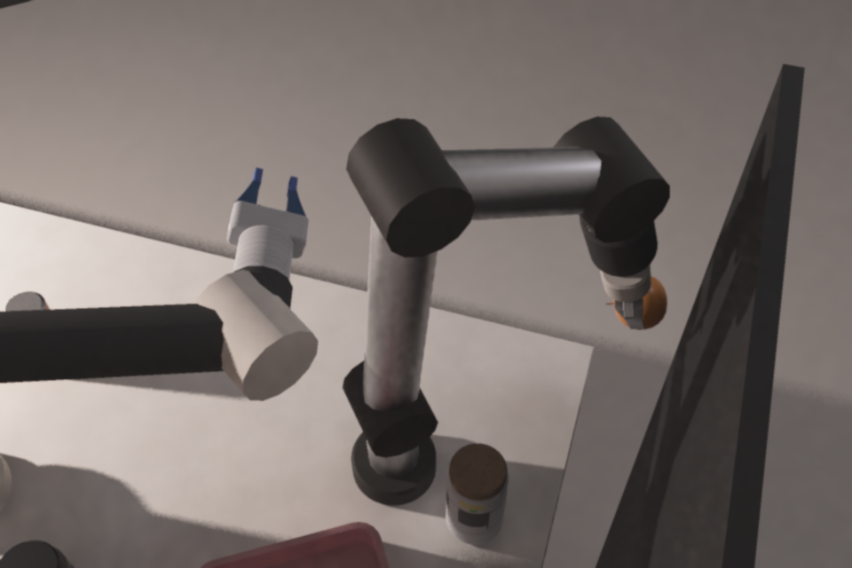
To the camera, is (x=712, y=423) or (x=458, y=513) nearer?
(x=712, y=423)

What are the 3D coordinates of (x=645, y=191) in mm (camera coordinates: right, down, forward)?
(199, -84, 862)

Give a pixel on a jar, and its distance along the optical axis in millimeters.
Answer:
[476,493], 1048 millimeters

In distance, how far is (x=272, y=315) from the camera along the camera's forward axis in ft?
3.331

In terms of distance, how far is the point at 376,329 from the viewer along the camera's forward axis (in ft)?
3.081

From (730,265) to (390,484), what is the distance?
19.46 inches

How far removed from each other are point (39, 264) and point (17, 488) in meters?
0.367

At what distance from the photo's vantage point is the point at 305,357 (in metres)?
1.053

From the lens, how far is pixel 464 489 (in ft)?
3.447

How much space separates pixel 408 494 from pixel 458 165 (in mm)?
513

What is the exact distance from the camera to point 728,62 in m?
3.024

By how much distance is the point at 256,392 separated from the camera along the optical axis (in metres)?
1.031

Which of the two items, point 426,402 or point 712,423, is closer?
point 712,423

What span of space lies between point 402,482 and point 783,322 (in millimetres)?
1573

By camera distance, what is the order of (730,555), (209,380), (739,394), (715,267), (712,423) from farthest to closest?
(209,380)
(715,267)
(712,423)
(739,394)
(730,555)

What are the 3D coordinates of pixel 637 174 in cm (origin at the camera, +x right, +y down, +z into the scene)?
(19.0, -9.8, 85.2)

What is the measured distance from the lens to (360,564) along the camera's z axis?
3.750ft

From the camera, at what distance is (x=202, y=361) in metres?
1.017
